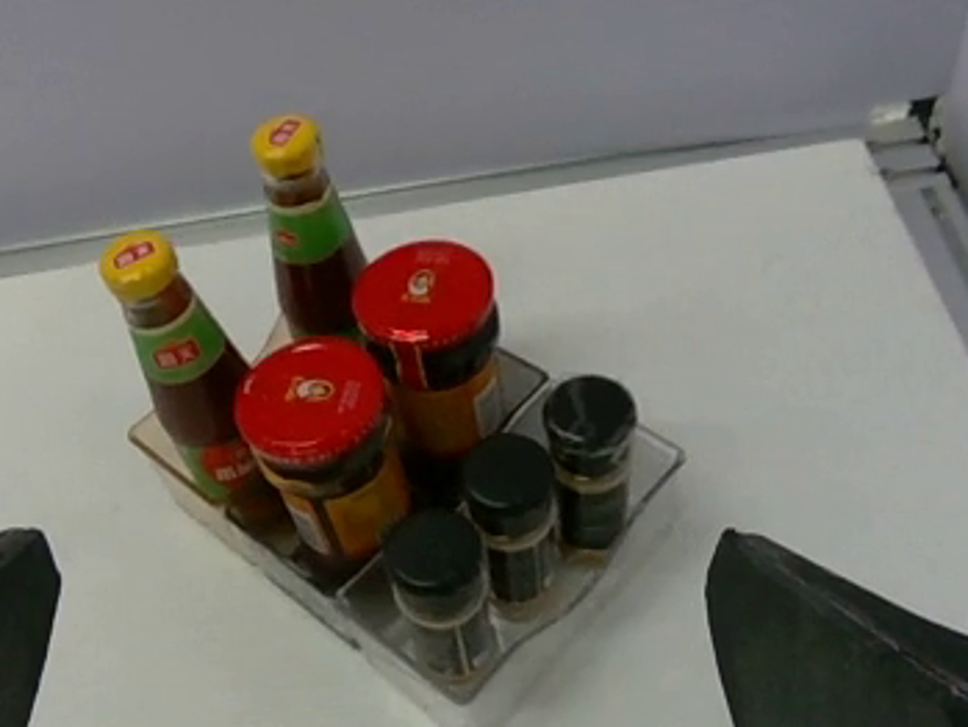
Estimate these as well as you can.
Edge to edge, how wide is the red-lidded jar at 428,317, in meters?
Somewhere near 0.053 meters.
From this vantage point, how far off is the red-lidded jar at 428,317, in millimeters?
483 millimeters, roughly.
